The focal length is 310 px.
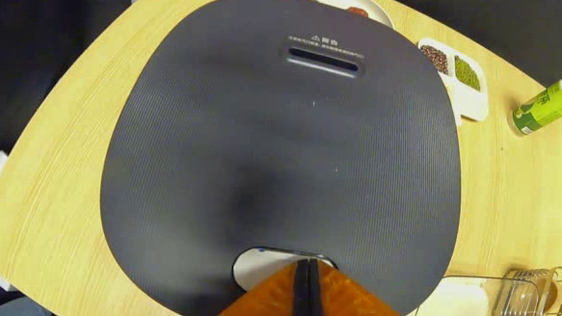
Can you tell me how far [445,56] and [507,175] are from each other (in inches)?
10.59

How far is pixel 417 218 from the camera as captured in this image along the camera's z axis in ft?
0.50

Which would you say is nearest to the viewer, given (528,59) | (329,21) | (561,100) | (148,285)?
(148,285)

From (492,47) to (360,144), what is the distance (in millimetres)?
633

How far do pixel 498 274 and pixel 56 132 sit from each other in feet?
2.20

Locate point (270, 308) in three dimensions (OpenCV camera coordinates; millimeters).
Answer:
(-5, 63, 101)

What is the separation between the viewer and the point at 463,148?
0.42 m

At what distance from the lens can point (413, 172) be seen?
160mm

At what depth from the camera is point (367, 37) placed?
186 millimetres

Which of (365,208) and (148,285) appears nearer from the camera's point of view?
(148,285)

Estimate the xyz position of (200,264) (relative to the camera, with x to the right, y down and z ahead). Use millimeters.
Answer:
(-37, 55, 129)

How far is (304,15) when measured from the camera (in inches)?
7.17

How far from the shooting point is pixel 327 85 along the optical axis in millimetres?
167

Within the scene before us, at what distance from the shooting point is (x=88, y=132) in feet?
1.14

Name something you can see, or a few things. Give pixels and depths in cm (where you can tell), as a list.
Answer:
- rice cooker [280,152]: 15.0 cm
- clear container [454,306]
- pale button [261,266]: 13.3 cm
- wooden table [68,200]: 30.5 cm
- chopstick holder [530,294]: 27.5 cm
- green bottle [550,105]: 36.1 cm

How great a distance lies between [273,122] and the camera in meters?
0.15

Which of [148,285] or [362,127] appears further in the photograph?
[362,127]

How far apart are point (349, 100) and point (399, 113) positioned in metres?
0.03
